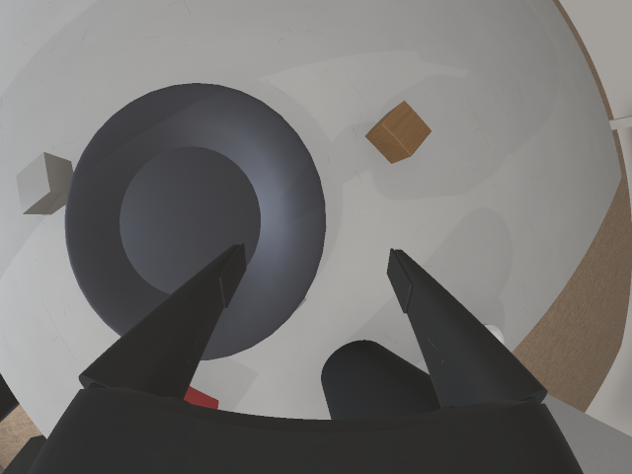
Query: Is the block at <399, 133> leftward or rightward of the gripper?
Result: right
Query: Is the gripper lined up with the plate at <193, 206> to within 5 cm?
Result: no
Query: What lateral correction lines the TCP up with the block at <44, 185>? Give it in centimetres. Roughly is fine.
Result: left by 16 cm
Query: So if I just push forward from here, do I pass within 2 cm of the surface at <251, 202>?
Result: no
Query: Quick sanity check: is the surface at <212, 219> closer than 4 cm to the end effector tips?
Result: no
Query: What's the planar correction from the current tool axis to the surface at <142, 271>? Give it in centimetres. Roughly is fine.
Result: left by 11 cm, then down by 2 cm
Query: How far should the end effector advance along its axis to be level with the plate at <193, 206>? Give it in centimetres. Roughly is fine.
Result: ~3 cm
